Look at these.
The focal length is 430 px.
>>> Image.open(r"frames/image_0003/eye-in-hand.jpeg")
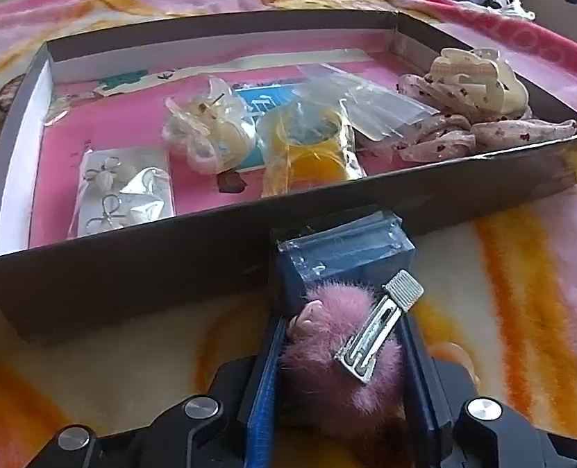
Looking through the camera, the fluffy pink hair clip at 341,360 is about 0.098 metres away.
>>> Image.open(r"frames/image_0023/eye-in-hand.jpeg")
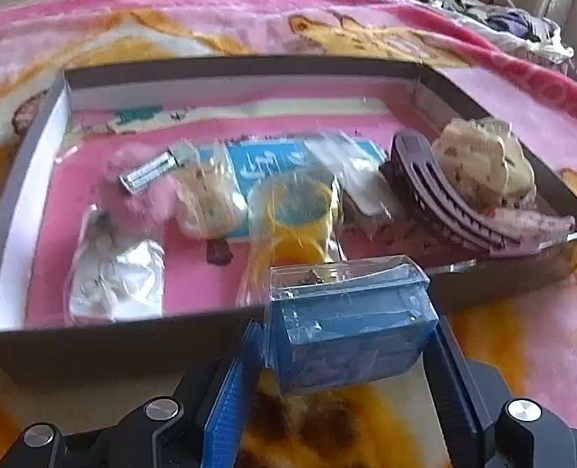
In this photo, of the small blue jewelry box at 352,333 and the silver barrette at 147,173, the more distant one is the silver barrette.
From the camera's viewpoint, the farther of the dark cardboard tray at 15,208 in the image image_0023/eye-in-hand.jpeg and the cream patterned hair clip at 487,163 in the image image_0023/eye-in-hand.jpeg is the cream patterned hair clip.
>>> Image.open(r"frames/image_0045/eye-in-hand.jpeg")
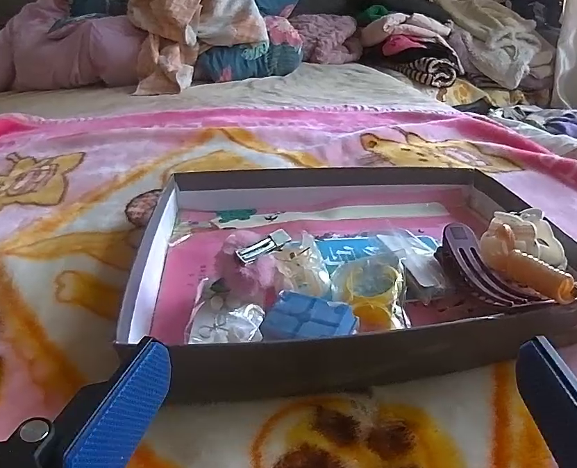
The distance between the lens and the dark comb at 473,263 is 0.246 metres.
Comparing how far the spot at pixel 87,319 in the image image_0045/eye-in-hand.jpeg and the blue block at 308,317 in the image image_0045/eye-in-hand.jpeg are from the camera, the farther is the spot at pixel 87,319 in the image image_0045/eye-in-hand.jpeg.
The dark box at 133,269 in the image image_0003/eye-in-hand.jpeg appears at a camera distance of 0.124 metres.
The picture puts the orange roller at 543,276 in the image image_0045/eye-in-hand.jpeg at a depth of 0.214 metres.
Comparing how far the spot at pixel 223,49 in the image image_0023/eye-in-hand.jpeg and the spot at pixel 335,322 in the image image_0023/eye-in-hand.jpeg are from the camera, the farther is the spot at pixel 223,49 in the image image_0023/eye-in-hand.jpeg.
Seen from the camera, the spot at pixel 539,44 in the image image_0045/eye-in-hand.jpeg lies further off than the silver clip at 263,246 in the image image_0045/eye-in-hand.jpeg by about 1.255 metres.
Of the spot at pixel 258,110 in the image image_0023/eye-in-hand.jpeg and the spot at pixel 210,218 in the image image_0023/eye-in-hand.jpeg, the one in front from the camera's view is the spot at pixel 210,218 in the image image_0023/eye-in-hand.jpeg.
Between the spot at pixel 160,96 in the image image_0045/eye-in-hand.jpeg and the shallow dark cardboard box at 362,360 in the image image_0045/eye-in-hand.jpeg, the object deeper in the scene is the spot at pixel 160,96 in the image image_0045/eye-in-hand.jpeg.
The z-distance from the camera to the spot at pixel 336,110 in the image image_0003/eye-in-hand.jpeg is 0.206 metres.
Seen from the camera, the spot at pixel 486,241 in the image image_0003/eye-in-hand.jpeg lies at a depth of 0.178 metres.
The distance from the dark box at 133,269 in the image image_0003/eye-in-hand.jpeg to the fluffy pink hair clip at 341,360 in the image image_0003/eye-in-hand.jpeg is 0.068 metres.
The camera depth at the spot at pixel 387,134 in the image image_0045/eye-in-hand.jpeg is 0.619 metres.
